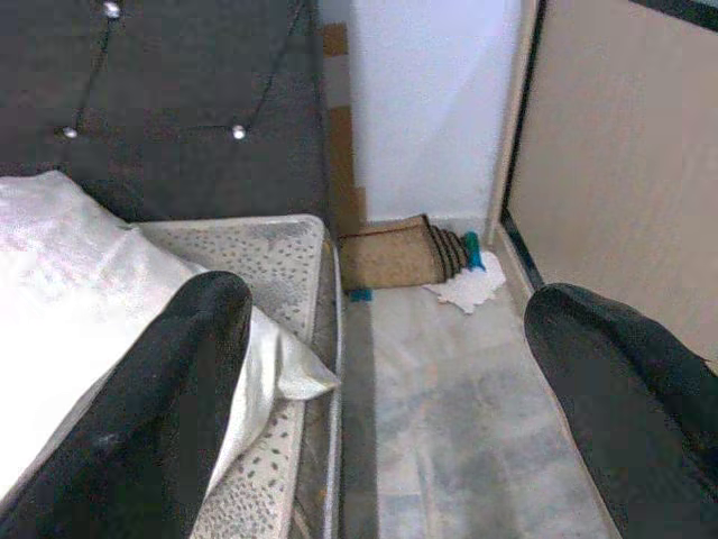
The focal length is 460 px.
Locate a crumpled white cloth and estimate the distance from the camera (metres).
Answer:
(470, 291), 1.209 metres

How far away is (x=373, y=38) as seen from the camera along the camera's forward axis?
3.425ft

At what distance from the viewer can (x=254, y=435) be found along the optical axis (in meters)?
0.488

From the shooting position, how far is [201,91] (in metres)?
0.718

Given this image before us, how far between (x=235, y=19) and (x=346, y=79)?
0.460 meters

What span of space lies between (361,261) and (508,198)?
434mm

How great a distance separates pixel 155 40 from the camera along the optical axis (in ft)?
2.199

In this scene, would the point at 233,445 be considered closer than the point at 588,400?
No

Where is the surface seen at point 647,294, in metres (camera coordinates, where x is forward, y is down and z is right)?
(0.683, 0.039, 0.431)

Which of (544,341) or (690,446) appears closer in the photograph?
(690,446)

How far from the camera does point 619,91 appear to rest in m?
0.721

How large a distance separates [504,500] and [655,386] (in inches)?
34.85

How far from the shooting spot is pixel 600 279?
2.653 ft

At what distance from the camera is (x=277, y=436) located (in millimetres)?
520

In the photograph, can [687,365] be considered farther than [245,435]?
No

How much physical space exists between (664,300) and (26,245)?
84.9 centimetres

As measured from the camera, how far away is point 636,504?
0.067 meters

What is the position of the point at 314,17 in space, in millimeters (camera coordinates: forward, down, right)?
(671, -370, -68)
